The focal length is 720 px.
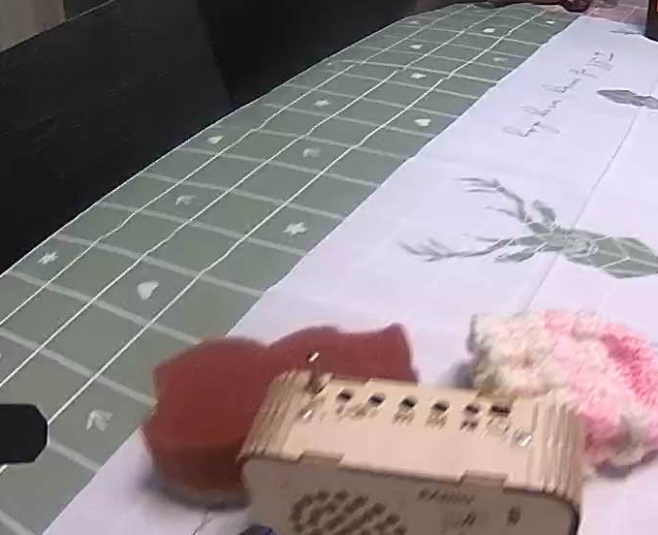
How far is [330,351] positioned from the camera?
32.1cm

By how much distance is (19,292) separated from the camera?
451 millimetres

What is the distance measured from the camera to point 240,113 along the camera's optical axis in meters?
0.647

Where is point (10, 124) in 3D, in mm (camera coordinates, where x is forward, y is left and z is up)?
(503, 243, 111)

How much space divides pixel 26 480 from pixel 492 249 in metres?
0.295

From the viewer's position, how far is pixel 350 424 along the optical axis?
0.753ft

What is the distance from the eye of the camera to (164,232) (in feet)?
1.595

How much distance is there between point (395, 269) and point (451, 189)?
0.339ft

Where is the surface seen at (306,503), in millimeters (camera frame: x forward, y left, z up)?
(234, 9, -78)

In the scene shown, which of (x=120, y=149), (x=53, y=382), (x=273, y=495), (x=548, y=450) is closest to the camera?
(x=548, y=450)

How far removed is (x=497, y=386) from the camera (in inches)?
11.24

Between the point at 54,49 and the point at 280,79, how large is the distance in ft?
0.837

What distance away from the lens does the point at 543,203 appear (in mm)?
475

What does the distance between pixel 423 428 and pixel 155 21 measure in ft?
1.645

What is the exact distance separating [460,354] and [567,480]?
15.9 centimetres

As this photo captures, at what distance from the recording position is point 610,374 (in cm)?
30.4

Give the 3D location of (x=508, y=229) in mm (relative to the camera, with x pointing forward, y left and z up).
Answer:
(452, -113, 25)

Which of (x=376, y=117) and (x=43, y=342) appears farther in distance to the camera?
(x=376, y=117)

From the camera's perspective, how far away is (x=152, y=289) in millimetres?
433

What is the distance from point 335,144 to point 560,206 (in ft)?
0.617

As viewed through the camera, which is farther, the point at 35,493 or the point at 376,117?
the point at 376,117

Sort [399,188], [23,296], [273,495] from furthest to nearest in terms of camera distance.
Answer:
[399,188], [23,296], [273,495]

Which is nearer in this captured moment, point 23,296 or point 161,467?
point 161,467
